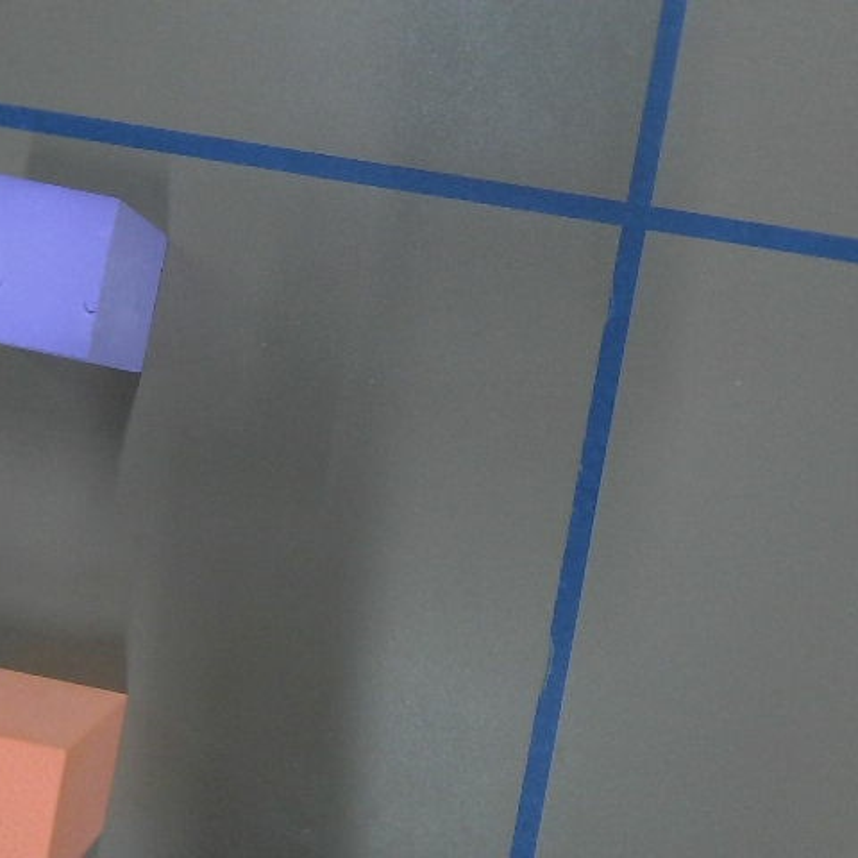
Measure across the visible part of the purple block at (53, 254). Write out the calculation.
Actual size ≈ 5.9 cm
Opposite edges: (34, 348), (68, 189)
Size in pixels = √((68 − 34)² + (348 − 189)²) = 163 px
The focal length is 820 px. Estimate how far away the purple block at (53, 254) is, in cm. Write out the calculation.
Depth = focal length × actual size / size in pixels = 820 × 5.9 / 163 = 29.7 cm
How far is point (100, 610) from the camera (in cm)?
35.8
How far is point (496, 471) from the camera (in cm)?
35.0
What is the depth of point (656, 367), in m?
0.348
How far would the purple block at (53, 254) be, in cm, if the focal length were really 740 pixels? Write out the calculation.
Depth = focal length × actual size / size in pixels = 740 × 5.9 / 163 = 26.8 cm
